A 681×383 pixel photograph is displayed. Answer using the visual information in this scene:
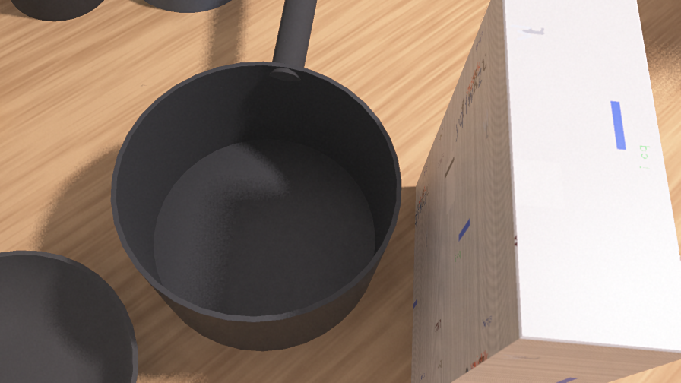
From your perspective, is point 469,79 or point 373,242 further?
point 373,242

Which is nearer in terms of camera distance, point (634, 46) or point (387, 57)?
point (634, 46)

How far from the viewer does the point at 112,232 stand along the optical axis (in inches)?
17.54

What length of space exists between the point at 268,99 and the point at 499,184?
0.226 m

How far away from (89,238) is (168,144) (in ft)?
0.305

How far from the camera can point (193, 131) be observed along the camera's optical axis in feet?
1.431

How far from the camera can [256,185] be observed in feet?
1.522

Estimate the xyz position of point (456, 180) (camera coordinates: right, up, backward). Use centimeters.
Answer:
(6.2, 0.6, -33.1)

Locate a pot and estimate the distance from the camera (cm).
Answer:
(258, 197), 46.0 cm

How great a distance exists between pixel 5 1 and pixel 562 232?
50.6 centimetres

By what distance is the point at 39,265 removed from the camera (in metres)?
0.397

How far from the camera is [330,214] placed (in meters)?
0.458

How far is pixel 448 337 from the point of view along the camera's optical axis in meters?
0.314

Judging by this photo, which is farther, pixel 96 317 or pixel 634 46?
pixel 96 317

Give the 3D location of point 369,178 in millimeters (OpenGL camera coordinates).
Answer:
(21, 9, -439)

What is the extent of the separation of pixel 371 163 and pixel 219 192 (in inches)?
4.65

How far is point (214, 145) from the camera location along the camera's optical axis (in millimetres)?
468

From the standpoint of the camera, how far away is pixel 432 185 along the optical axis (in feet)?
1.318
